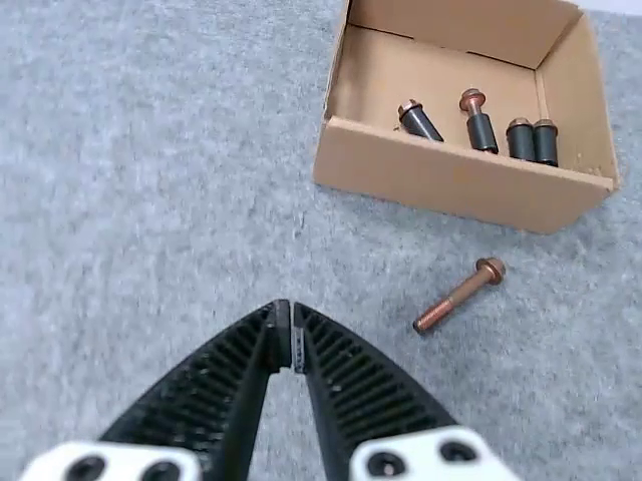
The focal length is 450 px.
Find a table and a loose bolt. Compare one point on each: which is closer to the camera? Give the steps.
Table: pixel (151, 150), depth ~ 31.1 cm
Loose bolt: pixel (460, 295), depth ~ 27.0 cm
Comparison: 27.0 < 31.1
Closer to the camera: loose bolt
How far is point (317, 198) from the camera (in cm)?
30.2
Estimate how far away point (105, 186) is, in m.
0.297
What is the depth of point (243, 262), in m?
0.279
